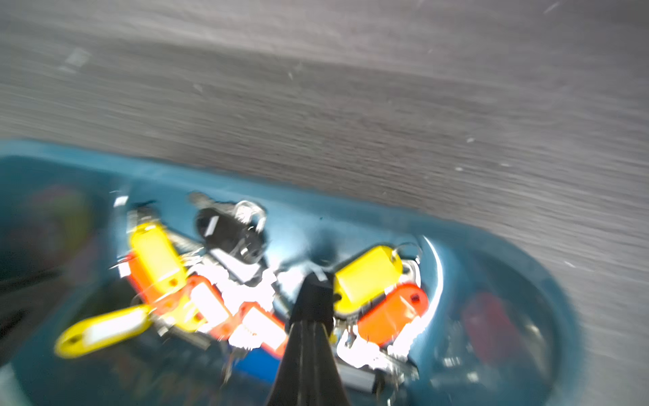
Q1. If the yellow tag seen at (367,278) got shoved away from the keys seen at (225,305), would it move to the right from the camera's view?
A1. Yes

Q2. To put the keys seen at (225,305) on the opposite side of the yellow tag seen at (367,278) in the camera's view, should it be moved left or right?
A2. Right

